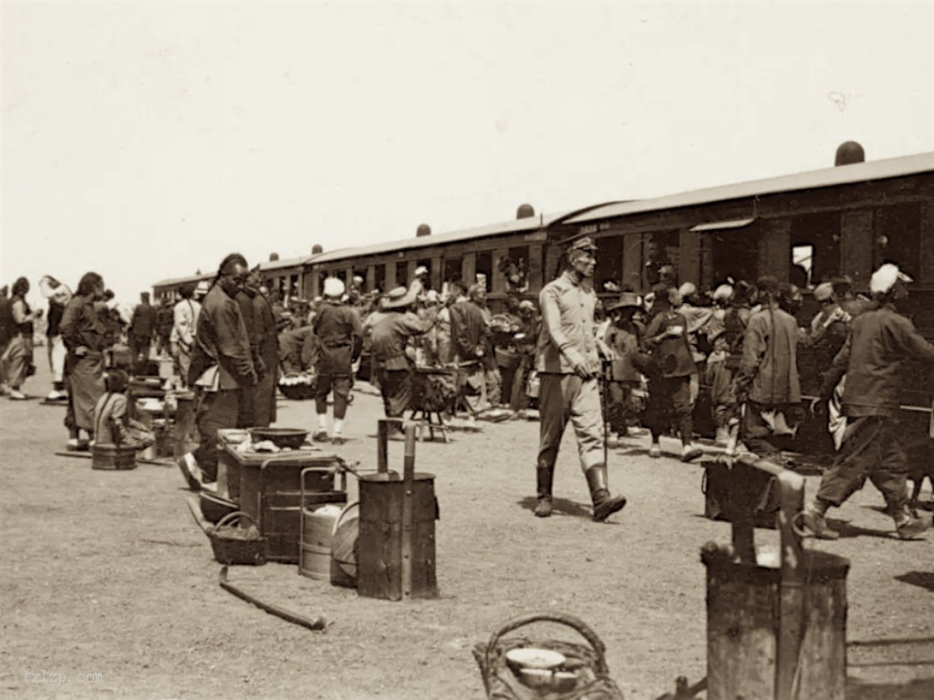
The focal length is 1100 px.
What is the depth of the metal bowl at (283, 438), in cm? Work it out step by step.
Opposite edges: (250, 436), (307, 439)
Physical size ≈ 38.2 cm
Apparent size = √((307 − 250)² + (439 − 436)²) = 57 px
Distance = focal length × physical size / apparent size = 1100 × 38.2 / 57 = 737.2 cm
